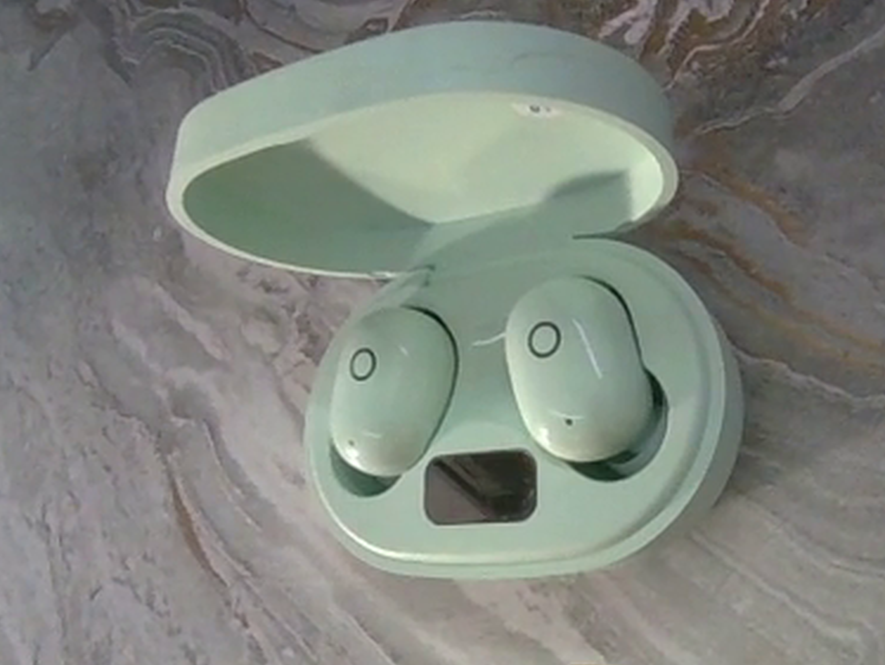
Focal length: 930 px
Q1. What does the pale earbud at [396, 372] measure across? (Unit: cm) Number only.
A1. 1.5

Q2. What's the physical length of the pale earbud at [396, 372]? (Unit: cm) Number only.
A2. 2.2

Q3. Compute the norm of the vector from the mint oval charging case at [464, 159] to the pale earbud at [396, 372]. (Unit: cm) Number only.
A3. 2.7

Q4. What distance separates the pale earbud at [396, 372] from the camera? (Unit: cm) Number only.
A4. 11.5

